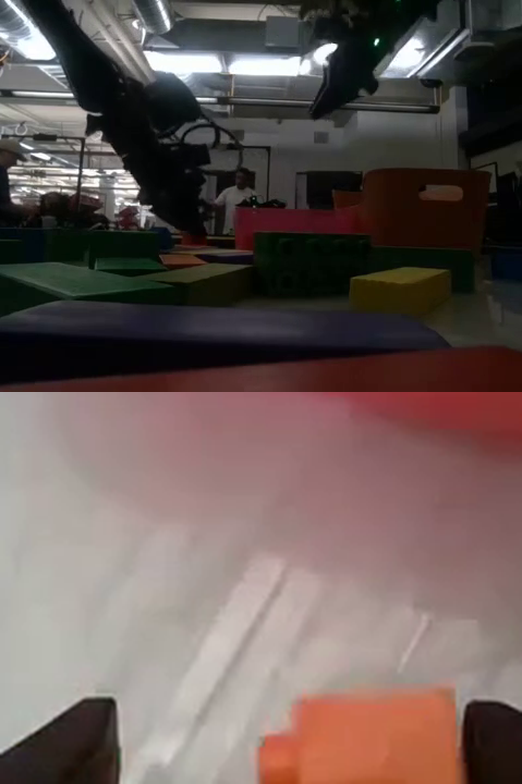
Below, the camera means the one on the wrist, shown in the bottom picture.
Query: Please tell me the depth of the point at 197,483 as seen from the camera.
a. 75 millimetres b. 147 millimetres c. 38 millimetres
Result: b
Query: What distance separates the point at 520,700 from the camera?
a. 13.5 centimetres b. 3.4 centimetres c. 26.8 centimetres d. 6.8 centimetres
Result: a
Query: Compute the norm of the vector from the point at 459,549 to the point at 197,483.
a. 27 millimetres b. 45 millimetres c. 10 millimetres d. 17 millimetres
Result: b
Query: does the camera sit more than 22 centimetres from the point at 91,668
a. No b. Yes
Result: a
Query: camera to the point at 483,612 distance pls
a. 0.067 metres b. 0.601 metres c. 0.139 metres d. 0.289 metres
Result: c
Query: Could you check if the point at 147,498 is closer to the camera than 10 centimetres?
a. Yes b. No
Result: b
